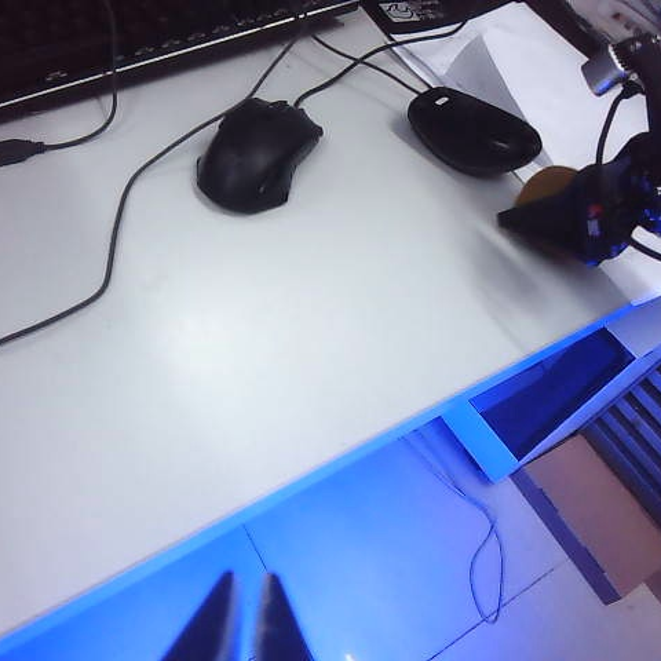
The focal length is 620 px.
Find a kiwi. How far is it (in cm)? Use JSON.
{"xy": [544, 186], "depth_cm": 44.3}
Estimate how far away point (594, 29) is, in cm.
68.1
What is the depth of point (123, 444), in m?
0.312
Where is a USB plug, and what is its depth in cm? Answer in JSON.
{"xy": [4, 154], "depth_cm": 39.9}
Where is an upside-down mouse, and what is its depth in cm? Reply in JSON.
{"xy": [475, 127], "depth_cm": 48.1}
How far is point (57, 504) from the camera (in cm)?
29.0
